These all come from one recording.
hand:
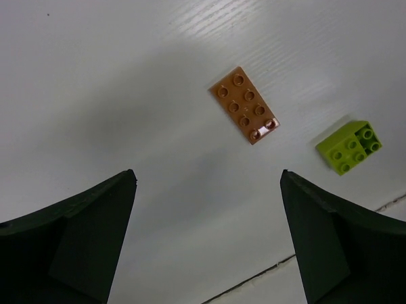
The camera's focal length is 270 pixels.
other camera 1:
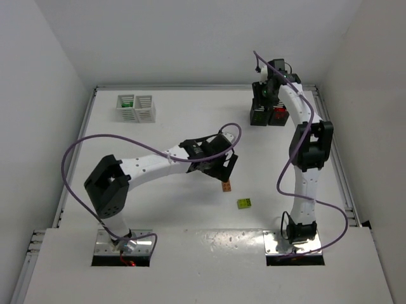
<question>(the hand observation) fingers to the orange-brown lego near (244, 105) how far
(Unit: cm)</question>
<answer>9.7 cm.</answer>
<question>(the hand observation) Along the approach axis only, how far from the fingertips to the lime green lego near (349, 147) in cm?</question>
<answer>6.6 cm.</answer>
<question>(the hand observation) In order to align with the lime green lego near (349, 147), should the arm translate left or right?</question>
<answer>Right.</answer>
